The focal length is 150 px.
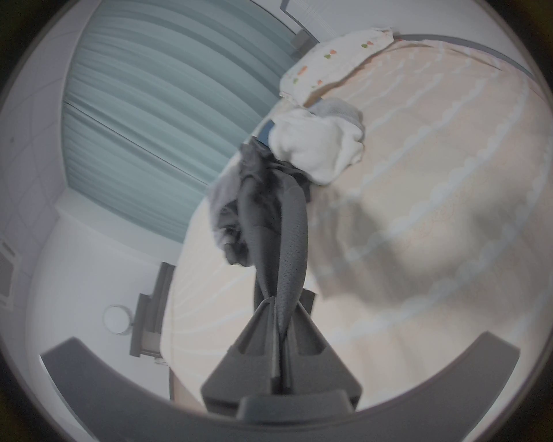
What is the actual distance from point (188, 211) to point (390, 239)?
2.294m

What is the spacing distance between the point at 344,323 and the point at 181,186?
2016 millimetres

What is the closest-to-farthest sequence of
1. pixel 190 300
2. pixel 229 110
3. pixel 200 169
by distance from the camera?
pixel 190 300, pixel 229 110, pixel 200 169

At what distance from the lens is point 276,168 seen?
0.250 metres

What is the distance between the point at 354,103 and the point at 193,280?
855 millimetres

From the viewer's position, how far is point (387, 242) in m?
0.133

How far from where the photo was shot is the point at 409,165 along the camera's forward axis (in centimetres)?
13.6

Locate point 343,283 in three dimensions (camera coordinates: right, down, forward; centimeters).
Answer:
(7.6, 7.0, 15.3)

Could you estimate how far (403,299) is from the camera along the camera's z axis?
100 millimetres

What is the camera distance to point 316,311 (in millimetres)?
161

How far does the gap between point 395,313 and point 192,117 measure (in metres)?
1.662

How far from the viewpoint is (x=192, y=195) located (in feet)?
5.735

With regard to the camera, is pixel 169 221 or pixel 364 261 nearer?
pixel 364 261

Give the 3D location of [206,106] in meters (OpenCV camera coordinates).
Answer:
(-0.611, -1.000, 1.025)

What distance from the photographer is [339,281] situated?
0.157 m

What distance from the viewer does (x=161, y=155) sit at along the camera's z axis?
128.2 centimetres

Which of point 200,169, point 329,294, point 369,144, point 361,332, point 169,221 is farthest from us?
point 169,221

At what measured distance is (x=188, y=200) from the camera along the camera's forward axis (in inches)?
70.89

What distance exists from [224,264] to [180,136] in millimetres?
1463

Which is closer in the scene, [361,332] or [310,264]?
[361,332]

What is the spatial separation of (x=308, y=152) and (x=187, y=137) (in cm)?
152.4

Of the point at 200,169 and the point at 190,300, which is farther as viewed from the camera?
the point at 200,169

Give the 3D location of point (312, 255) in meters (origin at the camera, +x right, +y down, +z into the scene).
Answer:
(0.051, 0.047, 0.202)
